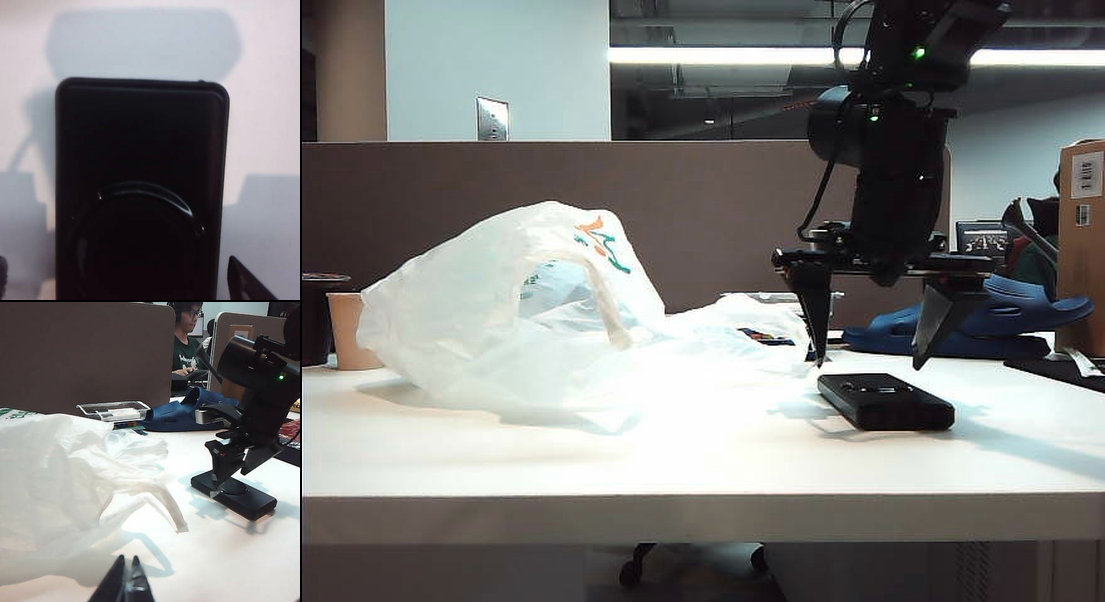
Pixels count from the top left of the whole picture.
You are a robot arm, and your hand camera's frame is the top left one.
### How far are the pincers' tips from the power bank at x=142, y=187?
approx. 1.2in

